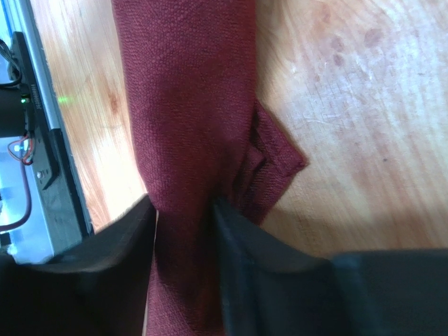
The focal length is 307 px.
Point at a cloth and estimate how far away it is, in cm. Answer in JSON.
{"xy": [188, 101], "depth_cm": 11.6}
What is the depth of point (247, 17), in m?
0.12
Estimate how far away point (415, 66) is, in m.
0.09
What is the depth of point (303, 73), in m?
0.11
